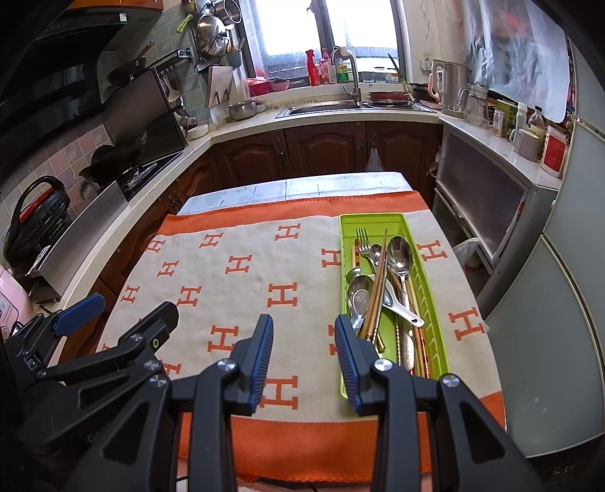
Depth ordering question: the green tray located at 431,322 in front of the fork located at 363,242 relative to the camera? yep
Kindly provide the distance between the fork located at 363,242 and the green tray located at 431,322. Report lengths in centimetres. 18.7
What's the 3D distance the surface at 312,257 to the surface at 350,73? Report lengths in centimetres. 138.2
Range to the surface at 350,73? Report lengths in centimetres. 108.1
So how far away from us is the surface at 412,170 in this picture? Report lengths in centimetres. 97.6
